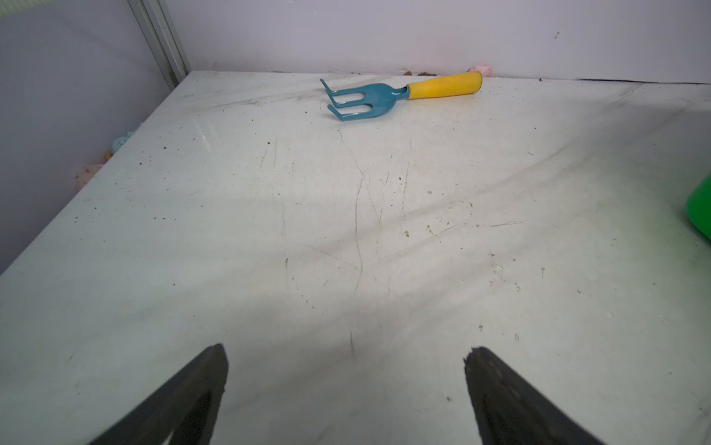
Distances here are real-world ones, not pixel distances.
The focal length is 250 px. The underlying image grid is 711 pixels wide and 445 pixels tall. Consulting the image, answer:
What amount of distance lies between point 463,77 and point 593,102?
0.184m

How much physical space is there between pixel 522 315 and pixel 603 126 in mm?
293

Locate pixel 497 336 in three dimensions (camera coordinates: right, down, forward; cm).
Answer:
(8.9, 6.7, 15.2)

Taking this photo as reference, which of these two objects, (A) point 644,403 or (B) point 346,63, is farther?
(B) point 346,63

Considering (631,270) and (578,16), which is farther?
(578,16)

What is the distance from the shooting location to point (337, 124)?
0.966 feet

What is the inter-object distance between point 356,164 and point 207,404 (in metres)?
0.205

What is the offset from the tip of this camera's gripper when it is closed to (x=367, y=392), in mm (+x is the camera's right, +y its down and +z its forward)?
(8, 37, 39)

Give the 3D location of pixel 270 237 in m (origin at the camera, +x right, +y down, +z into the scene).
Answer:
(-0.064, 0.014, 0.194)

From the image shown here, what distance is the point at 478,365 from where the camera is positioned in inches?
3.62

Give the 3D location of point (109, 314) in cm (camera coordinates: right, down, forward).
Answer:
(-15.6, 5.7, 15.9)

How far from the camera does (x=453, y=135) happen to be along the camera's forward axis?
0.930 ft

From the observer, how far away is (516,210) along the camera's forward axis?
0.703ft

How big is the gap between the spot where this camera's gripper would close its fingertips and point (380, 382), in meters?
0.055

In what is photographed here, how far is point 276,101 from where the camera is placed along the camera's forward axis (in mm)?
333

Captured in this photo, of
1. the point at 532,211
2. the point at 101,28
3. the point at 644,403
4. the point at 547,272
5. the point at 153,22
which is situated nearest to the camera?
the point at 644,403

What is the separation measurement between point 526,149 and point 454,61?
0.194m

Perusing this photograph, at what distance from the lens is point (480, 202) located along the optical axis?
0.220 metres

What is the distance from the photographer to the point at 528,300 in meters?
0.167

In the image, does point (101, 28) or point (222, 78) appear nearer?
point (101, 28)

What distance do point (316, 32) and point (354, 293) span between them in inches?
14.56

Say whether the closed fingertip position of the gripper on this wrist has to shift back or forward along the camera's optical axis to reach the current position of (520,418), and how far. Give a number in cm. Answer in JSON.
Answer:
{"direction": "back", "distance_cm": 2.6}

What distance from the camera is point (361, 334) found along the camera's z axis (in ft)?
0.498

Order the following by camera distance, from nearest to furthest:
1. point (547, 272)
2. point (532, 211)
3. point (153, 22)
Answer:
1. point (547, 272)
2. point (532, 211)
3. point (153, 22)

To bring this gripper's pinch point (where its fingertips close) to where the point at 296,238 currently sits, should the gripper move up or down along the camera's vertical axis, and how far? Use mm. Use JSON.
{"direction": "up", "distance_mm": 37}

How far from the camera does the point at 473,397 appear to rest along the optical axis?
0.118 meters

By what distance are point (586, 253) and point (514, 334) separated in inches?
3.82
